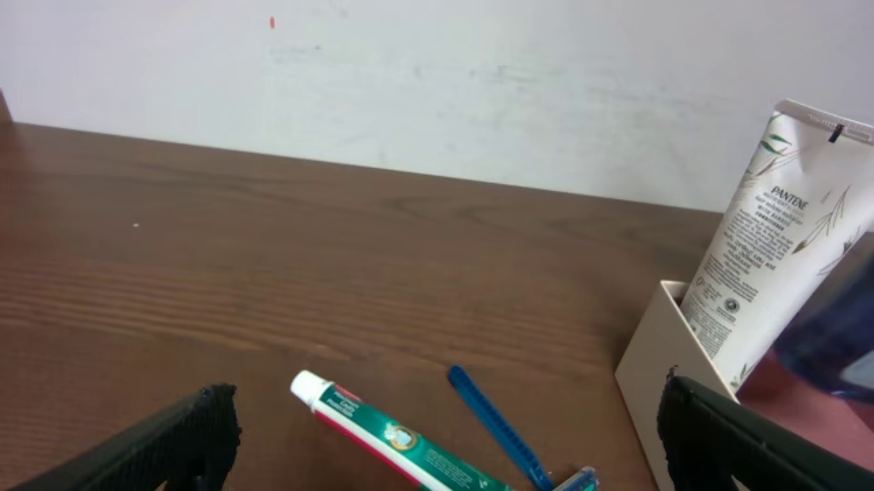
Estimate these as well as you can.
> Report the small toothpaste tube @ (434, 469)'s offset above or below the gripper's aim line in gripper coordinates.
14.5 centimeters down
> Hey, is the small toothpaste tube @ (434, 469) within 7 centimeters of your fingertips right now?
No
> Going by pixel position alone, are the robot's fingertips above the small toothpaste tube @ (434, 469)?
Yes
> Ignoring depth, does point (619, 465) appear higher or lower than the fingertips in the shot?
Lower
